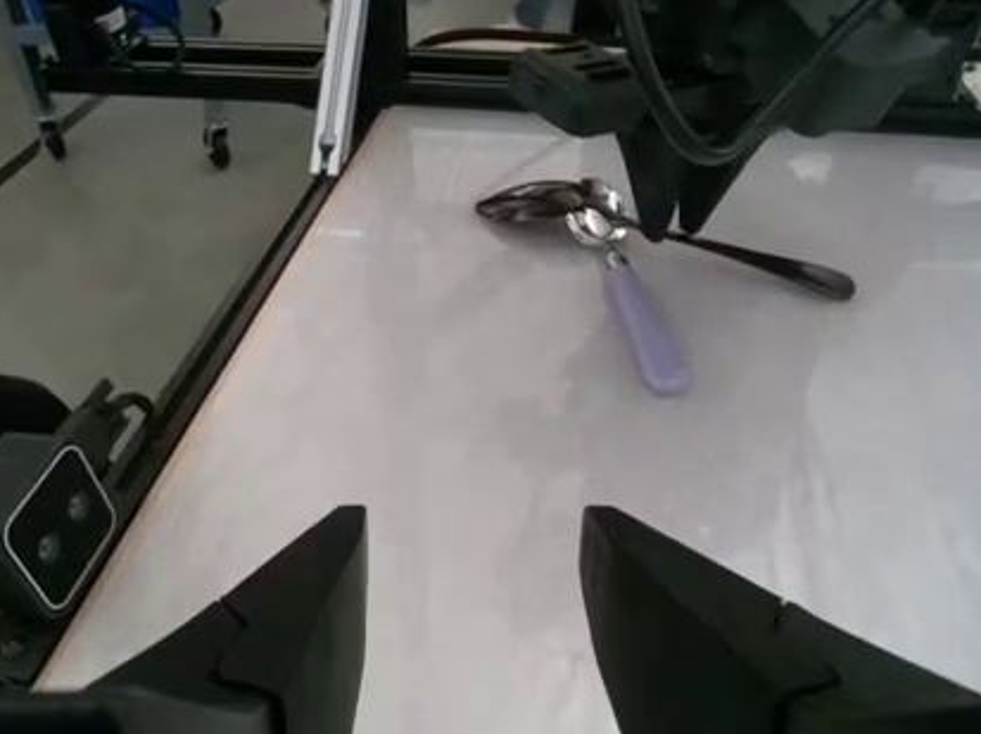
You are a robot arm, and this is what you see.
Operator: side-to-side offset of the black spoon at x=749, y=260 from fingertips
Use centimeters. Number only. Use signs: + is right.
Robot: +16.7
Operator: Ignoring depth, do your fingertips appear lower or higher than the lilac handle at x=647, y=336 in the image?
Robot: lower
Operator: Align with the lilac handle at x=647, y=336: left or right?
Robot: right
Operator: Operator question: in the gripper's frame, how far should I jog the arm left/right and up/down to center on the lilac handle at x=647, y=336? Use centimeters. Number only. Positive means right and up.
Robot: (+10.2, -3.9)
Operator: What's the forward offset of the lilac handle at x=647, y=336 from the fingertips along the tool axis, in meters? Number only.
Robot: 0.258
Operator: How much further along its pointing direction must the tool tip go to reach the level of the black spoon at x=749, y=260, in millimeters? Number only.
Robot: 308
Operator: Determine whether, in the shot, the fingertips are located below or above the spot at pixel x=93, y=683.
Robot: above
